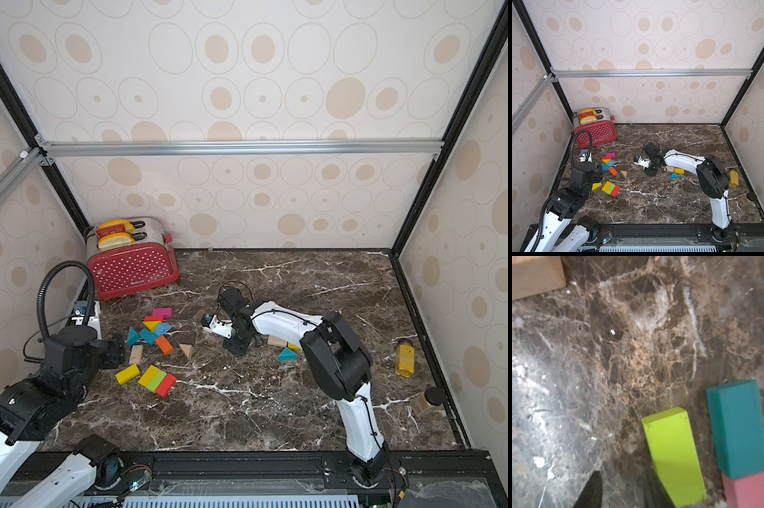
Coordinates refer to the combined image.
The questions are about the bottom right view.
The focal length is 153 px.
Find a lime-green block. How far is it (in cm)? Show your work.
Pixel: (672, 456)
Edges: (653, 463), (696, 452)
Size in the image = sqrt((696 - 653)^2 + (463 - 452)^2) = 44 px
Physical size: about 3.1 cm
Distance = focal length * physical size / size in the image = 153 * 3.1 / 44 = 10.8 cm
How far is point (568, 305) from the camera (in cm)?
10.6
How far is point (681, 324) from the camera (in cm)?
11.0
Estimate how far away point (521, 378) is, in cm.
10.9
